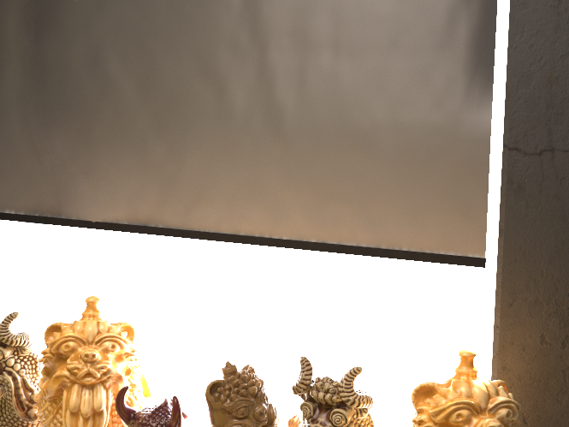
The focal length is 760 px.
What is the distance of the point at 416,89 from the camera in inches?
94.5

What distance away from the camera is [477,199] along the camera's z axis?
91.8 inches

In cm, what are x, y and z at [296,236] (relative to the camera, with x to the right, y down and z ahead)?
(4, 8, 260)

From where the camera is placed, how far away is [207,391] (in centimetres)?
197

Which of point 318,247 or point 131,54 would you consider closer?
point 318,247

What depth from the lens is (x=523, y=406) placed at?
6.86 ft

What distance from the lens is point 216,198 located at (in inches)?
107

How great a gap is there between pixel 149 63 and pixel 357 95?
837mm

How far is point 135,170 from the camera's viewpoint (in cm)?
285

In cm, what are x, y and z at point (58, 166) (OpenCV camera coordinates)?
(-89, -19, 302)

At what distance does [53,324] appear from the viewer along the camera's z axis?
2197 millimetres

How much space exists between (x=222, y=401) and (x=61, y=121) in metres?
1.49

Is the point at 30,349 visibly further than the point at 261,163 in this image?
No

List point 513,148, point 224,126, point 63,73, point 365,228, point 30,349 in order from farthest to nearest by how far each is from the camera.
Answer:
point 63,73 > point 224,126 > point 365,228 > point 30,349 > point 513,148

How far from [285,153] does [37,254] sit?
2.32 m

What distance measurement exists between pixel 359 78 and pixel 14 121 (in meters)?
1.47

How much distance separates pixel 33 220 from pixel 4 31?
0.79m

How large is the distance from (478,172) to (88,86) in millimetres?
1520

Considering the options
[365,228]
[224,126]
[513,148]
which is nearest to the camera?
[513,148]

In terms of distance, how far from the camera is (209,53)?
8.93 feet

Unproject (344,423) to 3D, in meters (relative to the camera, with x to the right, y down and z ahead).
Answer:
(0.14, 0.50, 1.85)

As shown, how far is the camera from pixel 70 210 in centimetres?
300

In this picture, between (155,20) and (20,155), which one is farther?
(20,155)
